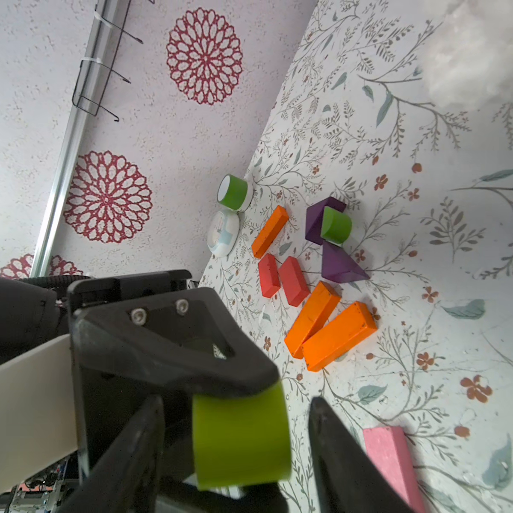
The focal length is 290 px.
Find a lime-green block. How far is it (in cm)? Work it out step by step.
Pixel: (240, 428)
Edge pixels: (192, 442), (289, 430)
Span in pixels = √((289 − 192)² + (442 − 430)²) = 98 px
Real span ≈ 2.9 cm
Distance from the camera = focal length × real span ÷ span in pixels = 290 × 2.9 ÷ 98 = 8.6 cm
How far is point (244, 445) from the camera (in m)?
0.084
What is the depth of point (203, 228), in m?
0.773
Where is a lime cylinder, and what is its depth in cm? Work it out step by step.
Pixel: (234, 195)
Edge pixels: (219, 187), (250, 199)
Span in pixels = √((250 − 219)² + (199 − 187)²) = 33 px
Real span ≈ 6.9 cm
Distance from the camera = focal length × real span ÷ span in pixels = 290 × 6.9 ÷ 33 = 60.6 cm
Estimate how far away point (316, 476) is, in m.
0.088
